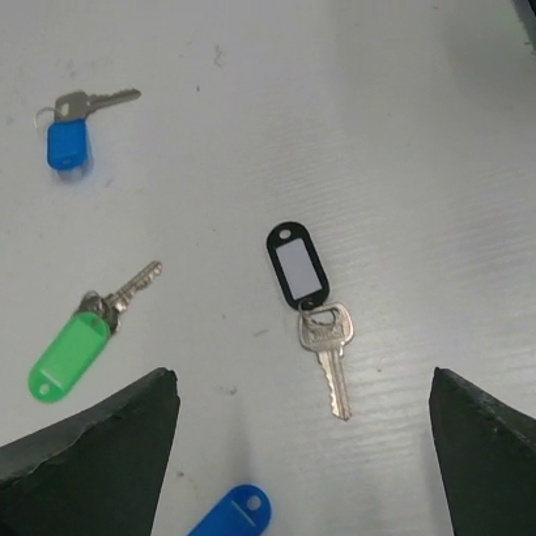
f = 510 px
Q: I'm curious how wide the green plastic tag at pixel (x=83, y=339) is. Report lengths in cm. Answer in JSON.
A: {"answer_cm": 2.1}
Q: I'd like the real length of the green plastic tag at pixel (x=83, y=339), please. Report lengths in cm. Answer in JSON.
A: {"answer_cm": 4.9}
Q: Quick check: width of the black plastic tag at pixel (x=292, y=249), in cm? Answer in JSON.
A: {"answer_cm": 2.1}
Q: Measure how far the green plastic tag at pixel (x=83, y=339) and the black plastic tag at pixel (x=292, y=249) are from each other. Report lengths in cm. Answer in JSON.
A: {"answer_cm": 11.1}
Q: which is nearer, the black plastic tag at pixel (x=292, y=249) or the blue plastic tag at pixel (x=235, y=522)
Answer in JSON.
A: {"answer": "blue plastic tag"}
